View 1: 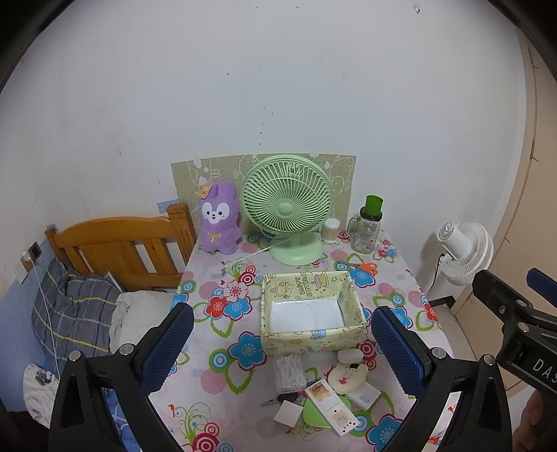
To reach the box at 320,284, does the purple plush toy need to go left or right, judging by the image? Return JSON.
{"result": "right"}

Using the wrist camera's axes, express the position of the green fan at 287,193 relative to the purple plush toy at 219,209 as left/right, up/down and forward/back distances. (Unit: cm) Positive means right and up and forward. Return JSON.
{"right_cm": 20.0, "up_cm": 0.4, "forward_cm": -17.4}

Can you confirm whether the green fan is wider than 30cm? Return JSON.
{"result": false}

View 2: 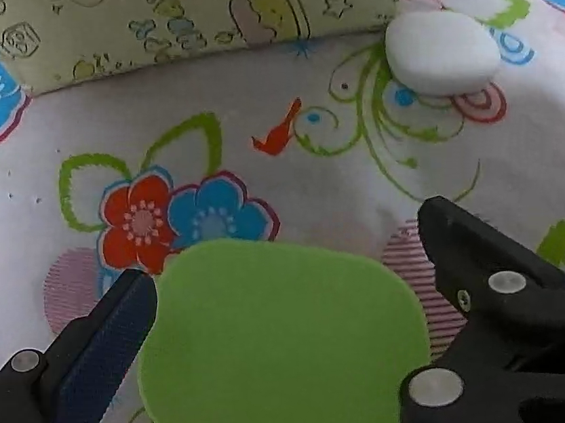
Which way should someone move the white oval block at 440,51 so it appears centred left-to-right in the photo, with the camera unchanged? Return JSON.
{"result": "left"}

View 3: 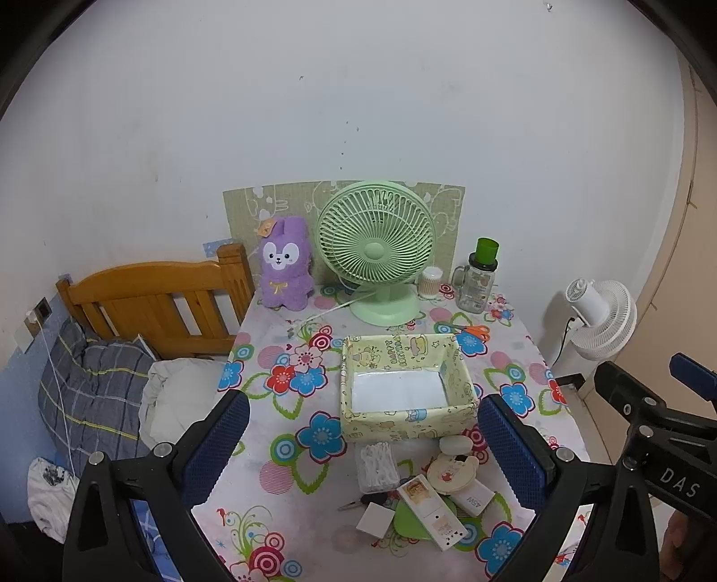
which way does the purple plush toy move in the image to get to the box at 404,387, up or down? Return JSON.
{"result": "down"}

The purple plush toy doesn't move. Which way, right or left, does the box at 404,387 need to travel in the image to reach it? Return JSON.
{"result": "left"}

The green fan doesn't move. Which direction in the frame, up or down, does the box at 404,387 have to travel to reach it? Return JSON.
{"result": "up"}

